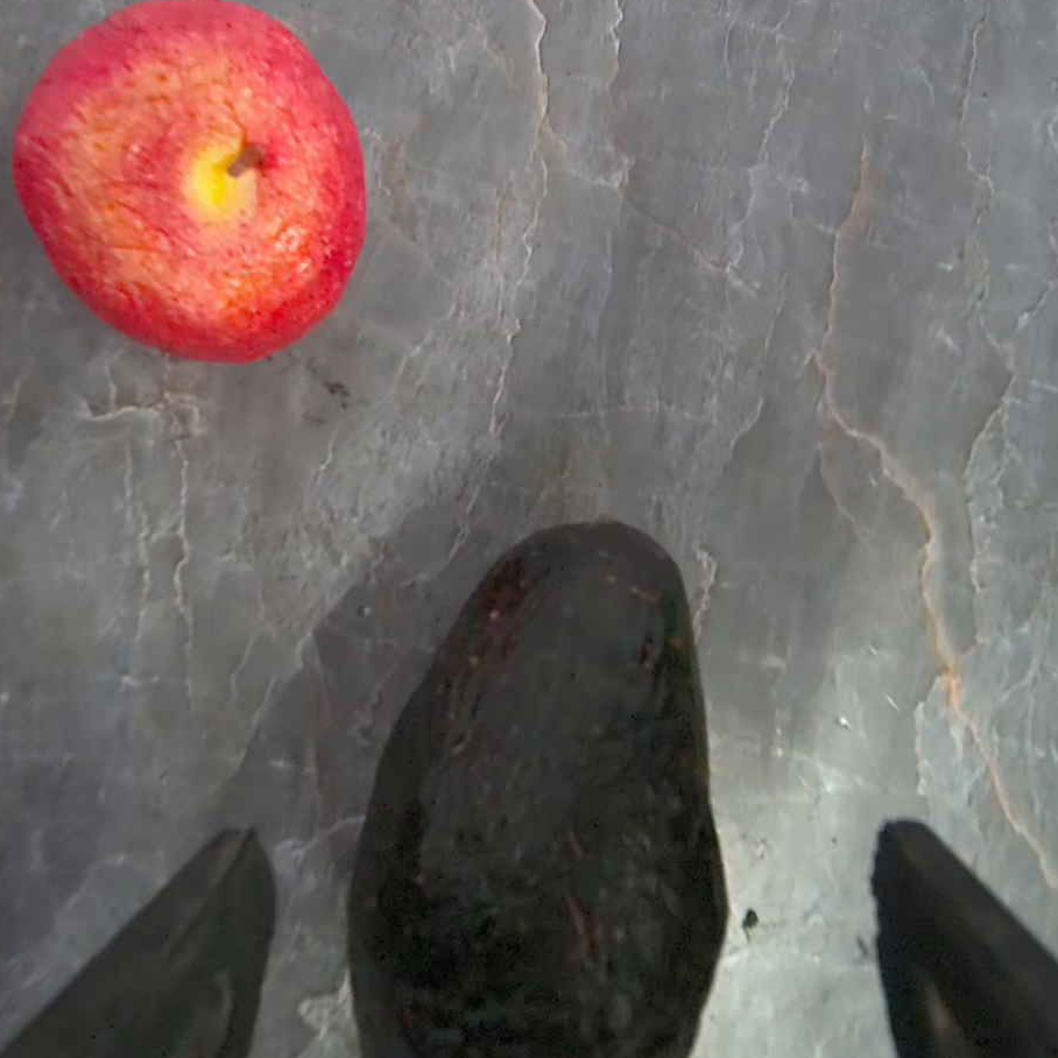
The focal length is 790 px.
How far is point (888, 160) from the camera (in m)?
0.220
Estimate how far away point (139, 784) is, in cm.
14.2
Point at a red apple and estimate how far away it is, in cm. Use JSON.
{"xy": [189, 156], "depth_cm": 12.2}
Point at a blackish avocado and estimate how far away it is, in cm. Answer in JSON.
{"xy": [538, 903], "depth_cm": 10.3}
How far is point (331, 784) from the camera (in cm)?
14.9
